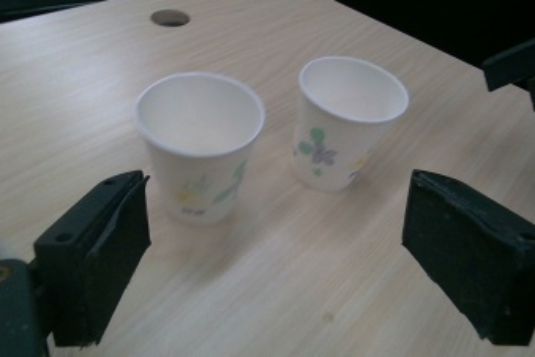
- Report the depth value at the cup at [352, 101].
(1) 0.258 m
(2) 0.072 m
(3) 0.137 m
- 1
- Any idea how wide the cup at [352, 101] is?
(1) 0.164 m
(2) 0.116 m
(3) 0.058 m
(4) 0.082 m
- 3
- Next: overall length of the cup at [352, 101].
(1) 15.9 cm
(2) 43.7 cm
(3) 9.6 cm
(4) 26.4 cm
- 3
